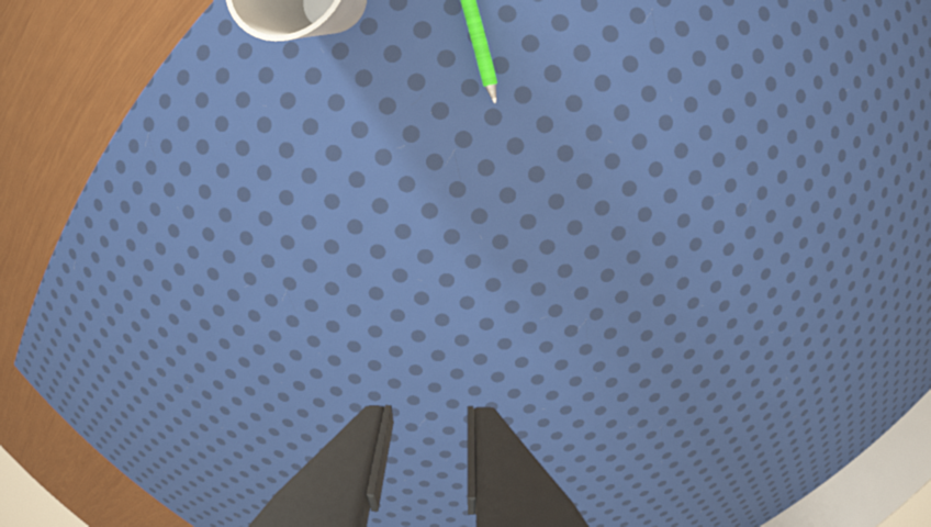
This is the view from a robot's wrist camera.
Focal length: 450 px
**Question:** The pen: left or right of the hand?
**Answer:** right

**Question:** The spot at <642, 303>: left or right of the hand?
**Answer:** right

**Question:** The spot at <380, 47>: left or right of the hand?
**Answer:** left

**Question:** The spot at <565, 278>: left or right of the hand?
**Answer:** right

